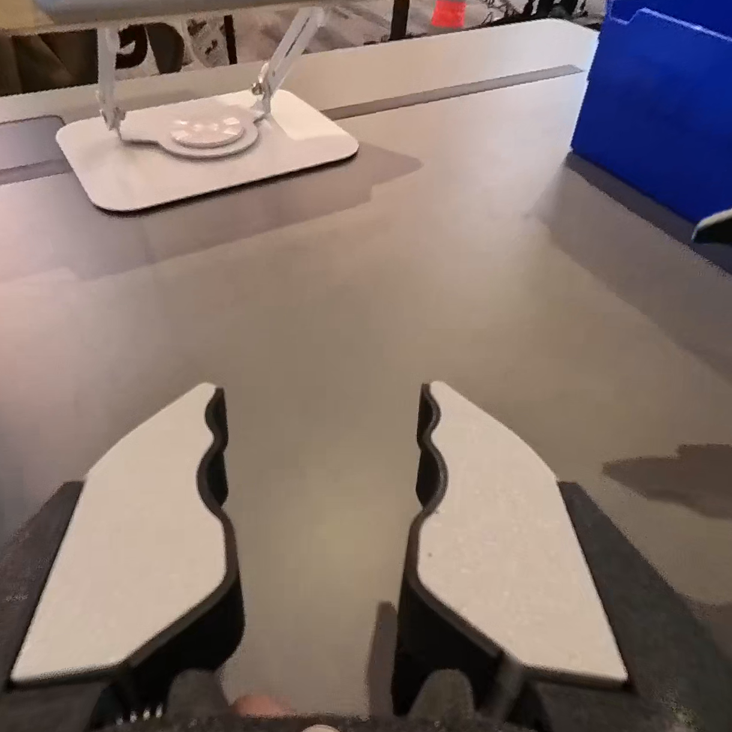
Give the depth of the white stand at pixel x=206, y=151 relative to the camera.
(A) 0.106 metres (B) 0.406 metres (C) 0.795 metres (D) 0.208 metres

(B) 0.406 metres

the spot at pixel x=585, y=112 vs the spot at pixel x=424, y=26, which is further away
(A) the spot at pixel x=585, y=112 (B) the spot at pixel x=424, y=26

(B) the spot at pixel x=424, y=26

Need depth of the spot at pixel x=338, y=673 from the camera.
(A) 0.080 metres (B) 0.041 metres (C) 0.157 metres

(C) 0.157 metres

